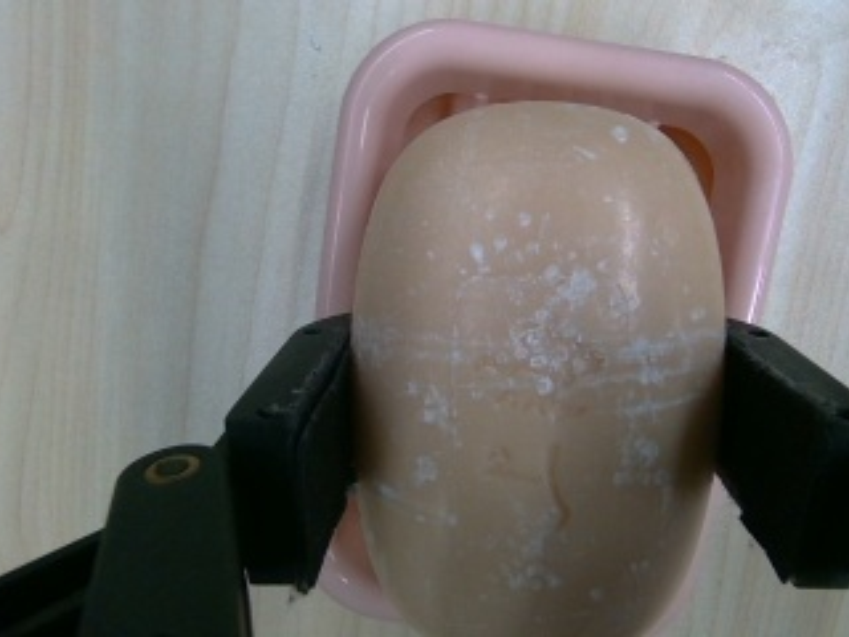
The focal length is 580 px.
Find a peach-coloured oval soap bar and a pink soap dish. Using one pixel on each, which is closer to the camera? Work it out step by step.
Peach-coloured oval soap bar: at (537, 306), depth ≈ 7.2 cm
Pink soap dish: at (447, 67), depth ≈ 10.2 cm
Depths: 7.2 < 10.2
Closer: peach-coloured oval soap bar
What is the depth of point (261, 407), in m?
0.07
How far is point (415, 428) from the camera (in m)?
0.08
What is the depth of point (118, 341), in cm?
14.4
